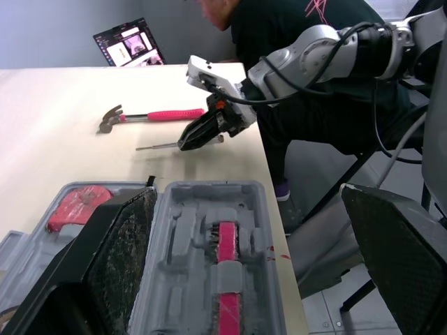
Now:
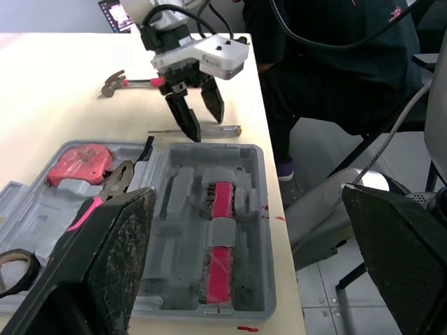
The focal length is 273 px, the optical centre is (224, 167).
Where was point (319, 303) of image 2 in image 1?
[324, 328]
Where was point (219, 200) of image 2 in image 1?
[224, 241]
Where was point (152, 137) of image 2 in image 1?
[153, 177]
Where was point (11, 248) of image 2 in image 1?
[12, 305]
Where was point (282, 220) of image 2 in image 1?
[287, 258]
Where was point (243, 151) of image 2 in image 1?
[244, 188]
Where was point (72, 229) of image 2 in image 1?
hidden
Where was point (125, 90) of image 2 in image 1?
[123, 125]
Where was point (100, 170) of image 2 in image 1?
hidden
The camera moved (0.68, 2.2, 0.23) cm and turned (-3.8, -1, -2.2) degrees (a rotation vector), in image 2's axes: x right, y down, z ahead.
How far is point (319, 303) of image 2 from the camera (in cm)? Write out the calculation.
In image 1: (324, 328)
Lens distortion: small
Without the rotation = (324, 328) rotated by (3.8, 1, 2.2) degrees = (320, 309)
Parallax in y = 309 - 303 = 6 px, too small to triangulate
Depth ≈ 83.6 cm
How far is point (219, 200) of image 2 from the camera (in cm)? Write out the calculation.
In image 1: (224, 241)
Lens distortion: small
Without the rotation = (224, 241) rotated by (3.8, 1, 2.2) degrees = (226, 222)
Parallax in y = 222 - 200 = 22 px
Pixels from centre = 222 - 167 = 55 px
Depth = (focal length * move down - pixels from centre * move ahead) / parallax = (273 * 2.2 - 55 * 0.23) / 22 = (600.6 - 12.65) / 22 = 587.95 / 22 = 26.7 cm
